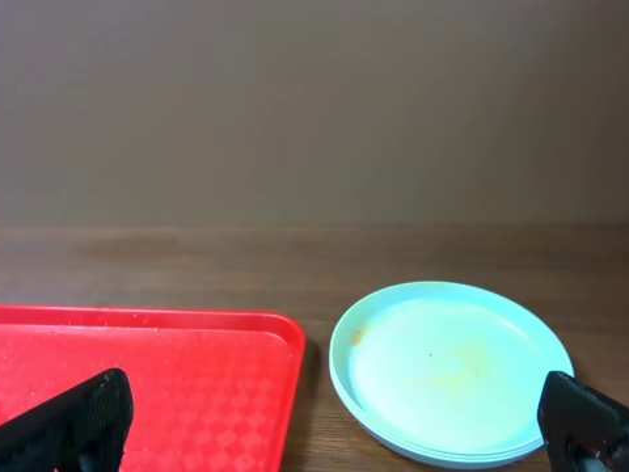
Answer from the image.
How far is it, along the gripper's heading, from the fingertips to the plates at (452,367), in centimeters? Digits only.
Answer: 19.7
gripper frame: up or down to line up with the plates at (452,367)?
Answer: down
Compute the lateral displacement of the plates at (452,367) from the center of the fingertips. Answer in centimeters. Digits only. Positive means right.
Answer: 9.4
